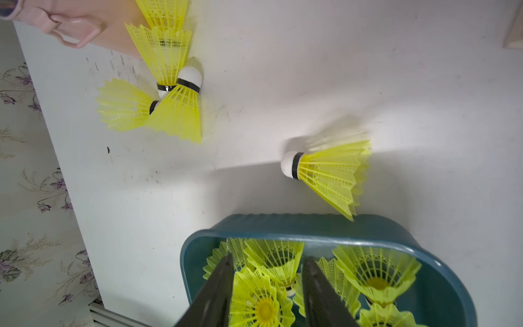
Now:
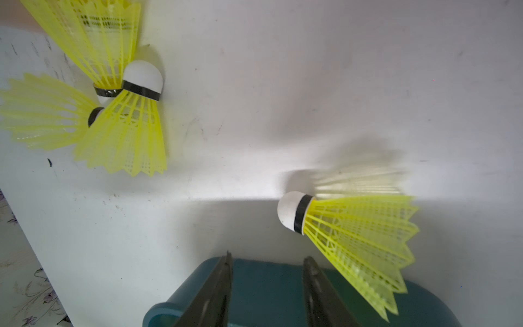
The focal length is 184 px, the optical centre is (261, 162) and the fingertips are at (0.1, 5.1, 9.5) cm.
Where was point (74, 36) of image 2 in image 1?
[154, 50]
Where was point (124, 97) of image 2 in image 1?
[178, 89]
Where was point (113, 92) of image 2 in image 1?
[170, 87]
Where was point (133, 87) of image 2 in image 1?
[184, 82]
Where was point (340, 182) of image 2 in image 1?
[325, 143]
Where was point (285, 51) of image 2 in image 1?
[285, 55]
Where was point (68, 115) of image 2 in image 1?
[137, 104]
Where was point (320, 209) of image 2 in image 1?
[308, 161]
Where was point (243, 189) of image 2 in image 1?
[255, 156]
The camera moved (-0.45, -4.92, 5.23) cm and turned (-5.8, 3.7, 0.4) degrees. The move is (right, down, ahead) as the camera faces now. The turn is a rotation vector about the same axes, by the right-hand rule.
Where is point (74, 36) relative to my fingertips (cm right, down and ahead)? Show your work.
In image 1: (154, 50)
Lens distortion: small
Without the rotation = (154, 50) rotated by (5.8, -3.7, -0.4) degrees = (128, 18)
Shift in x = 128 − 74 = 54 px
Pixels from centre = 128 − 261 = -133 px
Depth = (focal length × move right − pixels from centre × move ahead) / shift = (184 × (-0.45) − (-133) × 5.23) / 54 = (-82.8 − (-695.59)) / 54 = 612.79 / 54 = 11.3 cm
Right of the camera ≈ -11.6 cm
Down from the camera ≈ -7.2 cm
From the fingertips = (right, down, depth) − fingertips = (-11.6, -7.2, 11.3) − (0.1, 5.1, 9.5) = (-11.7, -12.3, 1.8) cm
Between the fingers? no
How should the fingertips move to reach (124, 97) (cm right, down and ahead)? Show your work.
In image 1: (178, 89)
Lens distortion: small
Without the rotation = (178, 89) rotated by (5.8, -3.7, -0.4) degrees = (158, 64)
Shift in x = 158 − 124 = 34 px
Pixels from centre = 158 − 261 = -103 px
Depth = (focal length × move right − pixels from centre × move ahead) / shift = (184 × (-0.45) − (-103) × 5.23) / 34 = (-82.8 − (-538.69)) / 34 = 455.89 / 34 = 13.4 cm
Right of the camera ≈ -10.1 cm
Down from the camera ≈ -4.5 cm
From the fingertips = (right, down, depth) − fingertips = (-10.1, -4.5, 13.4) − (0.1, 5.1, 9.5) = (-10.2, -9.6, 3.9) cm
Between the fingers? no
